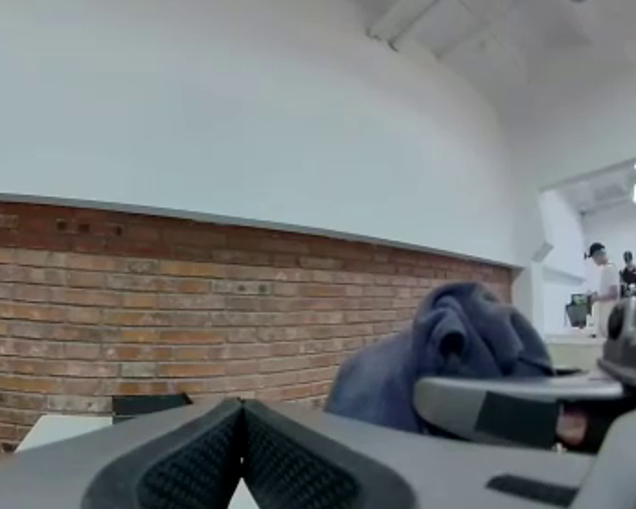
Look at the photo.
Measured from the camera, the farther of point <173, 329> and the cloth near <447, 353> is point <173, 329>.
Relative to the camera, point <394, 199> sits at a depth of 1.351 m.
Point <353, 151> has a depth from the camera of 1.246 m.
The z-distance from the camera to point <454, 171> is 1.798 m.
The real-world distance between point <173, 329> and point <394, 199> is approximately 1.121 m.
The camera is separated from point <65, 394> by 0.574 m.
